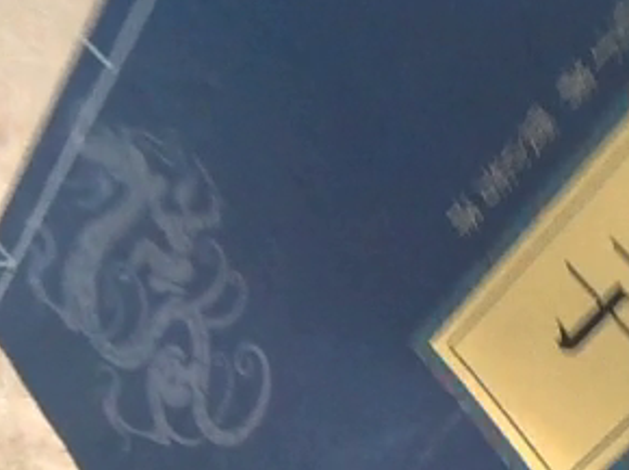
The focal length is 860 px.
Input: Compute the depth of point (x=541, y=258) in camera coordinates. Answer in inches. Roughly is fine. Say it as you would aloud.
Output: four inches
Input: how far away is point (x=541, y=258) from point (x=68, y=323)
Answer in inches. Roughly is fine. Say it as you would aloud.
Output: four inches
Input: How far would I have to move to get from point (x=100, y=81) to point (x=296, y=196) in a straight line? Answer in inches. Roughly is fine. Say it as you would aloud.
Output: two inches
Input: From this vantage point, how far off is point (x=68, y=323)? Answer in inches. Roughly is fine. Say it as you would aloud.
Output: seven inches
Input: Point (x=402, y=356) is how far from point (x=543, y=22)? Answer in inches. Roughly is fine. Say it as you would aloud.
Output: two inches
